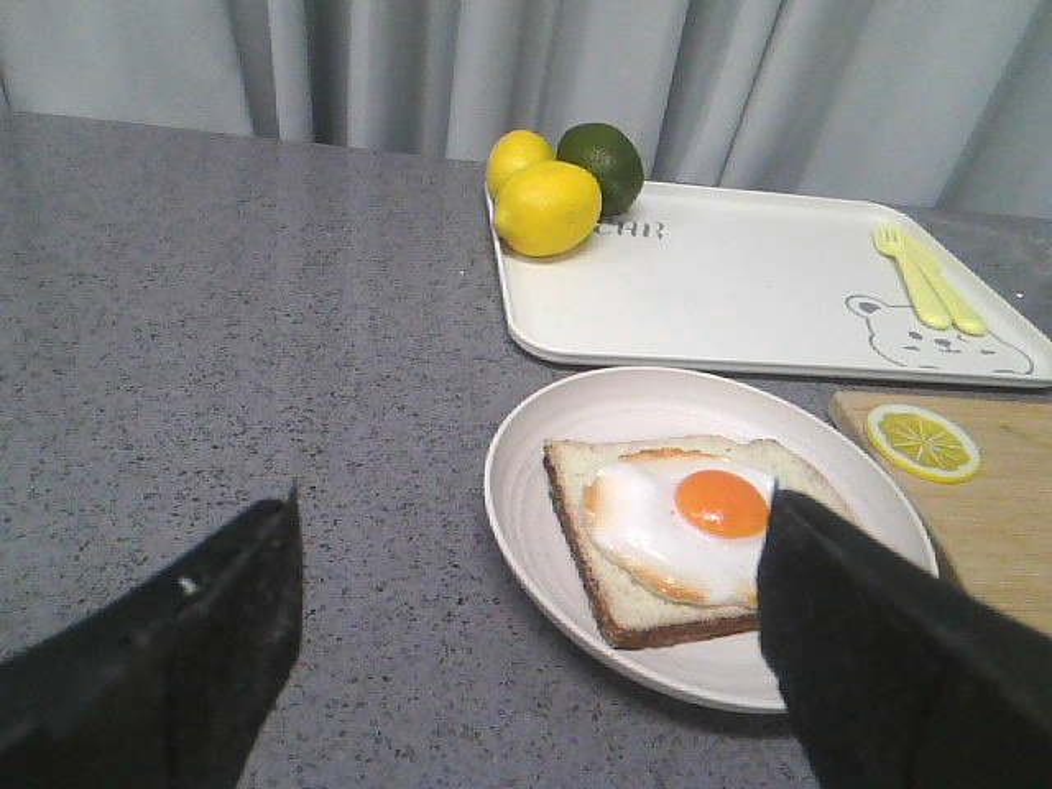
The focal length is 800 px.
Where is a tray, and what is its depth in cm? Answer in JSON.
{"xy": [720, 280], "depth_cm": 58.8}
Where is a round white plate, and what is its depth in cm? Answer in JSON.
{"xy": [618, 403], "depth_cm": 43.1}
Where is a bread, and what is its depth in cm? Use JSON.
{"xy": [633, 617], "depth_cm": 31.0}
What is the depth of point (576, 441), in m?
0.411
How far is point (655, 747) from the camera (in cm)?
28.8
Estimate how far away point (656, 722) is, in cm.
29.6
